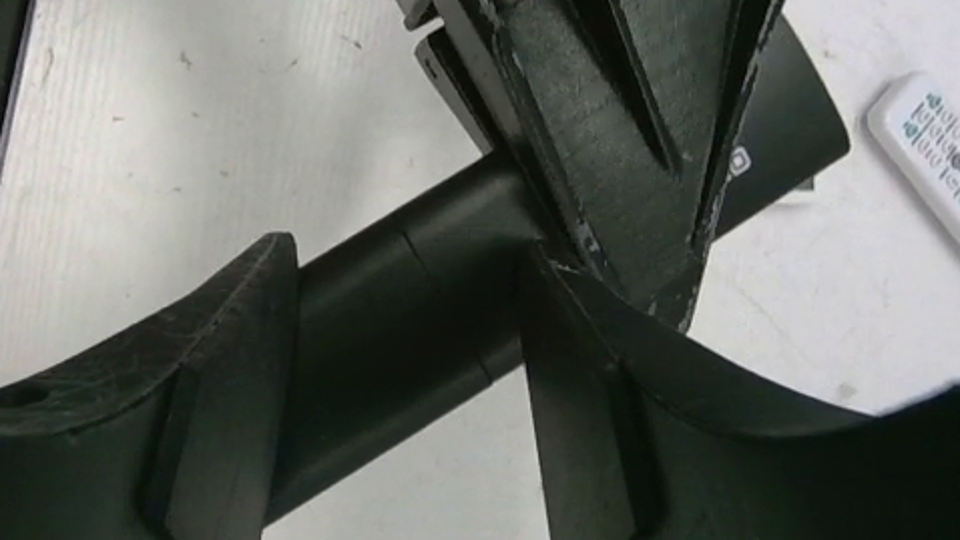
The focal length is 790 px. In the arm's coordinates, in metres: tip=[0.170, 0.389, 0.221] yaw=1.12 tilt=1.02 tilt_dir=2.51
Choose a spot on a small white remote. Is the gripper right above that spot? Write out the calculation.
Small white remote: pixel (914, 123)
Going straight down, the gripper lands at: (406, 259)
Error right in the image ≈ 0.351 m
Error up in the image ≈ 0.076 m
Image right, in the arm's axes = (cos(yaw), sin(yaw)) = (cos(1.12), sin(1.12)) = (0.436, 0.900)
Image up, in the arm's axes = (-sin(yaw), cos(yaw)) = (-0.900, 0.436)
Move = error right × image right + error up × image up = 0.351 × (0.436, 0.900) + 0.076 × (-0.900, 0.436) = (0.085, 0.349) m
Goal = tip + move = (0.170, 0.389) + (0.085, 0.349) = (0.255, 0.738) m
Distance to move = √(0.085² + 0.349²) = 0.359 m
Lined up (within 0.02 m)? 0.359 ≥ 0.02, so no
